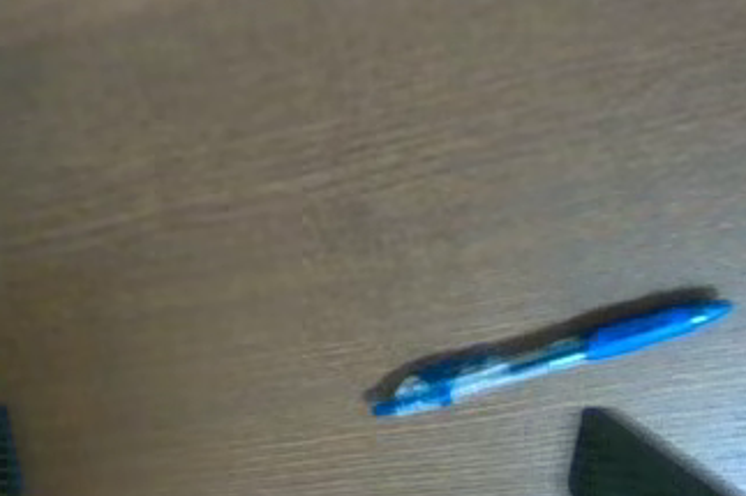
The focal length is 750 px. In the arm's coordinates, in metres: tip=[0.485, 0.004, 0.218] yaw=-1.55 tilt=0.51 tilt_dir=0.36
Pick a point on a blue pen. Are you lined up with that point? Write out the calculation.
Blue pen: pixel (458, 377)
Spot straight below the gripper: (394, 274)
Gap right in the picture ~ 0.026 m
Gap up in the picture ~ -0.041 m
Picture right, in the arm's axes = (cos(yaw), sin(yaw)) = (cos(-1.55), sin(-1.55)) = (0.021, -1.000)
Picture up, in the arm's axes = (-sin(yaw), cos(yaw)) = (1.000, 0.021)
Move = gap right * picture right + gap up * picture up = 0.026 * (0.021, -1.000) + (-0.041) * (1.000, 0.021) = (-0.040, -0.027) m
New position = tip + move = (0.485, 0.004) + (-0.040, -0.027) = (0.445, -0.023) m
Length of the move = sqrt((-0.040)**2 + (-0.027)**2) = 0.048 m
Lined up (within 0.02 m)? 0.048 >= 0.02, so no
